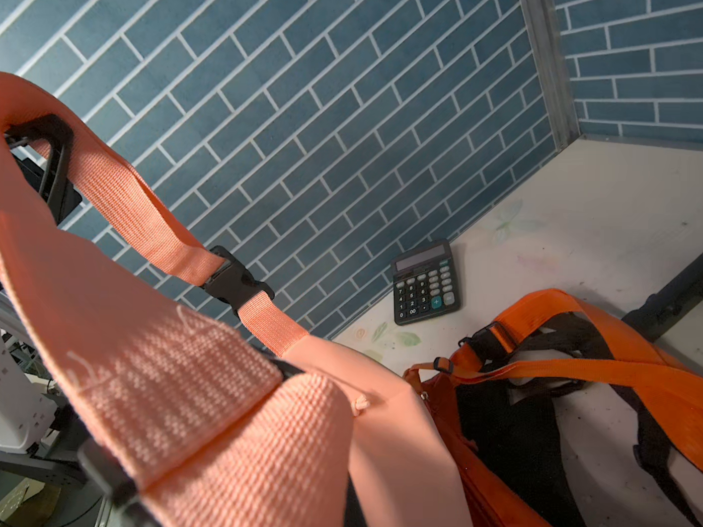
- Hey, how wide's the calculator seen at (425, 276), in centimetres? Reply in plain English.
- Side to side, the width of the calculator seen at (425, 276) is about 11.5 cm.
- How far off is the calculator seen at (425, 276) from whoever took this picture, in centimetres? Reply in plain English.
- In camera coordinates, the calculator seen at (425, 276) has a depth of 62.5 cm.
